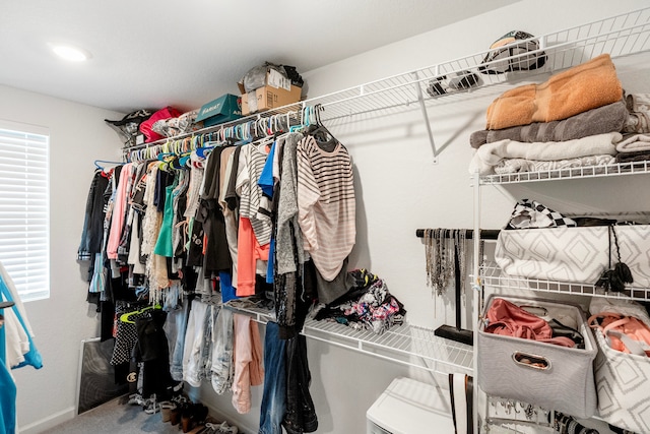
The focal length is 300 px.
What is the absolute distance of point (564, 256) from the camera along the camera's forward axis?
35.3 inches

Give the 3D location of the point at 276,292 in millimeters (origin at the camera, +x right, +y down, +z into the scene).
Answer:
(-233, 362, 1445)

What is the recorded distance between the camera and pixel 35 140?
2357 millimetres

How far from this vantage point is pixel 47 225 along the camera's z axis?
240cm

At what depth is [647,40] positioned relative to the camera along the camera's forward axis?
107 centimetres

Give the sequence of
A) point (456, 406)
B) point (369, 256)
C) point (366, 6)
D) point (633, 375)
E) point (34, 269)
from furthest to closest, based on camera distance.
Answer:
1. point (34, 269)
2. point (369, 256)
3. point (366, 6)
4. point (456, 406)
5. point (633, 375)

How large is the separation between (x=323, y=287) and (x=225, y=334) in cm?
87

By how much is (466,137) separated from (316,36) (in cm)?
93

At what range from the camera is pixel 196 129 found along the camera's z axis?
222 centimetres

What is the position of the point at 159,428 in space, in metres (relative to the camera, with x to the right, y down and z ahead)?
(-1.27, 1.62, 2.30)

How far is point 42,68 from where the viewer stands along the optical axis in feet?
6.29

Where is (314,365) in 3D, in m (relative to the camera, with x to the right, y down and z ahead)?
(-0.07, 0.93, 1.88)

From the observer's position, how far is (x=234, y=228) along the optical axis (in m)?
1.63

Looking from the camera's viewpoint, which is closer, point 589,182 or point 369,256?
point 589,182

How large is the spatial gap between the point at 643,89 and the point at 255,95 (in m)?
1.74

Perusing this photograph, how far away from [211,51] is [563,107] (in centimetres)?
170

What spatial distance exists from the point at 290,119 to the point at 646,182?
1565mm

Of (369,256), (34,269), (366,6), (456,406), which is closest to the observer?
(456,406)

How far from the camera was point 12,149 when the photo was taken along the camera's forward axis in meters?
2.27

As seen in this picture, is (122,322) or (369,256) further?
(122,322)

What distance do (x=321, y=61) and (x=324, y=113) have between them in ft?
1.02

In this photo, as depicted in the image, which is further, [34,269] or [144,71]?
[34,269]

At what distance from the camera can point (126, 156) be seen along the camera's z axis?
9.21 ft
